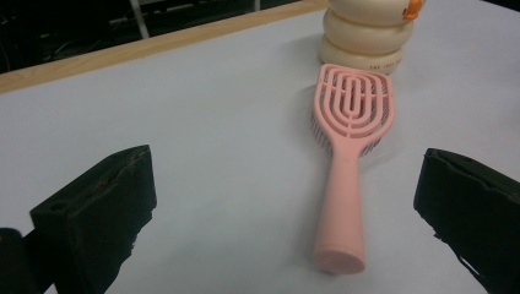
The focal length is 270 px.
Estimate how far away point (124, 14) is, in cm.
147.5
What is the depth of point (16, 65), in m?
1.126
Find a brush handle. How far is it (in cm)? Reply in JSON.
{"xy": [340, 244], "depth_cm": 15.3}
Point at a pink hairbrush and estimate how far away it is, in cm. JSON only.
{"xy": [352, 114], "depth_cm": 23.7}
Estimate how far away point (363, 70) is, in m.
0.292
